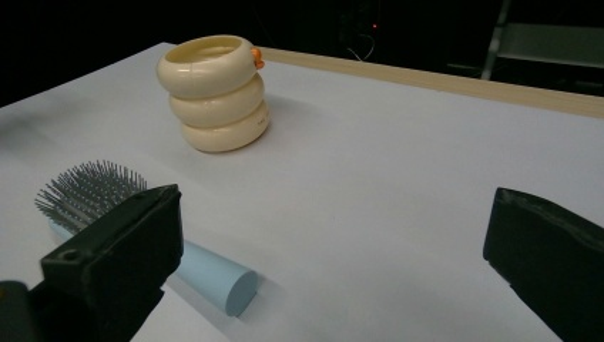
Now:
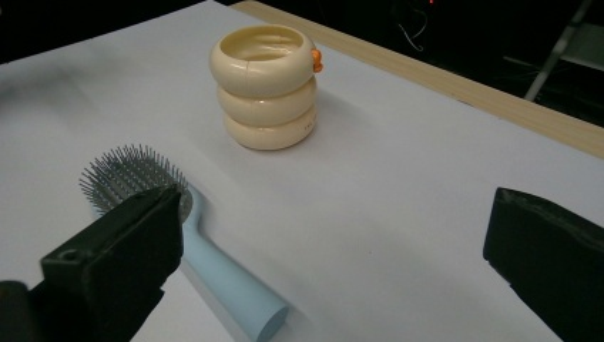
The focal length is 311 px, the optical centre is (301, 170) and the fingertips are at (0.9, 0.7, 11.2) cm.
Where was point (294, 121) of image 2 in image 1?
[247, 118]
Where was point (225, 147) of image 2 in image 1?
[184, 155]
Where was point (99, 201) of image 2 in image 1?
[57, 216]
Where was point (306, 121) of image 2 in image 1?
[259, 117]
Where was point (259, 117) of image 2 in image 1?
[212, 117]
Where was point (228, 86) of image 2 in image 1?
[177, 90]
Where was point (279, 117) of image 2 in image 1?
[232, 115]
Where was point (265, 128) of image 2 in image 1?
[220, 129]
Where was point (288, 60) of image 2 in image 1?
[229, 58]
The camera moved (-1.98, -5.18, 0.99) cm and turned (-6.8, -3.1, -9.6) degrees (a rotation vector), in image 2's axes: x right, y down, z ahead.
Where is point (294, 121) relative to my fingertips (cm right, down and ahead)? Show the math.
Match in image 1: (247, 118)
Lens distortion: small
Without the rotation = (247, 118) rotated by (6.8, 3.1, 9.6) degrees = (276, 73)
Parallax in y = 73 - 121 = -48 px
Pixels from centre = 73 - 170 = -97 px
Depth = (focal length · move down - pixels from centre · move ahead) / parallax = (311 · (-5.18) - (-97) · 0.99) / (-48) = (-1610.98 - (-96.03)) / (-48) = -1514.95 / (-48) = 31.6 cm
Right of the camera = (x - centre x) · depth / focal length = (294 - 301) · 31.6 / 311 = -0.7 cm
Down from the camera = (y - centre y) · depth / focal length = (121 - 170) · 31.6 / 311 = -5.0 cm
From the fingertips = (right, down, depth) - fingertips = (-0.7, -5.0, 31.6) - (0.9, 0.7, 11.2) = (-1.6, -5.7, 20.4) cm
Is that point where the fingertips would close? no
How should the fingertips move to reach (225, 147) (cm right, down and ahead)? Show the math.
Match in image 1: (184, 155)
Lens distortion: small
Without the rotation = (184, 155) rotated by (6.8, 3.1, 9.6) degrees = (208, 100)
Parallax in y = 100 - 147 = -47 px
Pixels from centre = 100 - 170 = -70 px
Depth = (focal length · move down - pixels from centre · move ahead) / parallax = (311 · (-5.18) - (-70) · 0.99) / (-47) = (-1610.98 - (-69.3)) / (-47) = -1541.68 / (-47) = 32.8 cm
Right of the camera = (x - centre x) · depth / focal length = (225 - 301) · 32.8 / 311 = -8.0 cm
Down from the camera = (y - centre y) · depth / focal length = (147 - 170) · 32.8 / 311 = -2.4 cm
From the fingertips = (right, down, depth) - fingertips = (-8.0, -2.4, 32.8) - (0.9, 0.7, 11.2) = (-8.9, -3.1, 21.6) cm
Is that point where the fingertips would close? no
